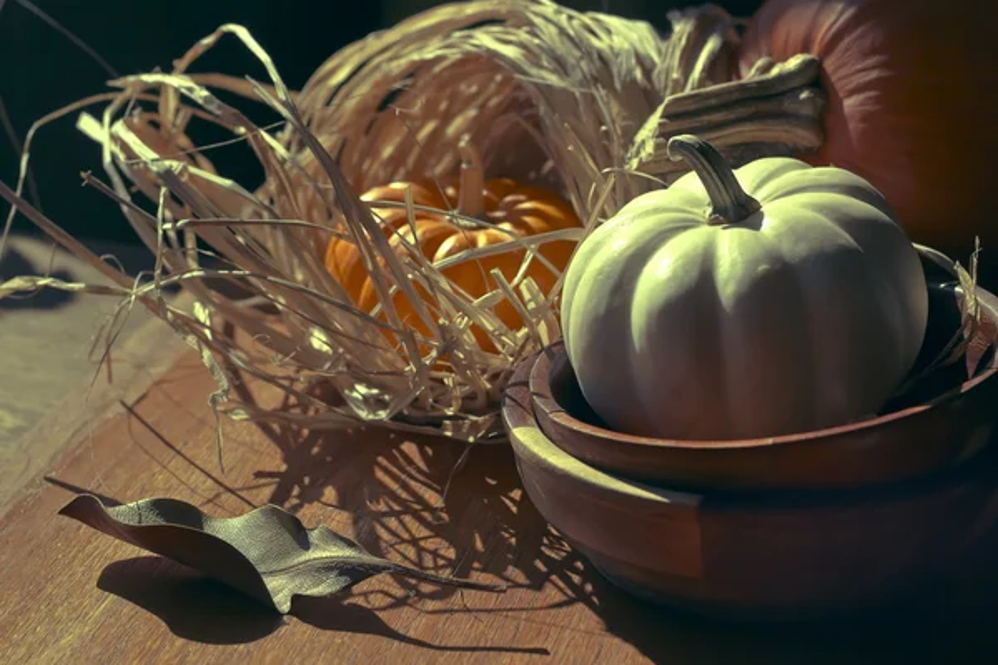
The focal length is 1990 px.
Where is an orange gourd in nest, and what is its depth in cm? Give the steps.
Location: (461, 236)
Edges: (325, 260), (578, 220)
Apparent size = sqrt((578 - 325)^2 + (260 - 220)^2) = 256 px
True size: about 8.2 cm
Depth = focal length * true size / apparent size = 1990 * 8.2 / 256 = 63.7 cm
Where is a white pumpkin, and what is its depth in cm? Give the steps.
Location: (746, 303)
Edges: (563, 326), (922, 276)
Apparent size = sqrt((922 - 563)^2 + (326 - 276)^2) = 362 px
True size: about 8.4 cm
Depth = focal length * true size / apparent size = 1990 * 8.4 / 362 = 46.2 cm
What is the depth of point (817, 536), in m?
0.43
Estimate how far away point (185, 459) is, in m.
0.57
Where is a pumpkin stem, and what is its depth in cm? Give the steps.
Location: (714, 180)
Edges: (679, 135), (744, 218)
Apparent size = sqrt((744 - 679)^2 + (218 - 135)^2) = 105 px
True size: about 2.5 cm
Depth = focal length * true size / apparent size = 1990 * 2.5 / 105 = 47.4 cm
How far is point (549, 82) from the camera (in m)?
0.61
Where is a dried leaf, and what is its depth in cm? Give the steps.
Location: (247, 547)
Edges: (60, 511), (499, 591)
Apparent size = sqrt((499 - 60)^2 + (591 - 511)^2) = 446 px
True size: about 11.1 cm
Depth = focal length * true size / apparent size = 1990 * 11.1 / 446 = 49.5 cm
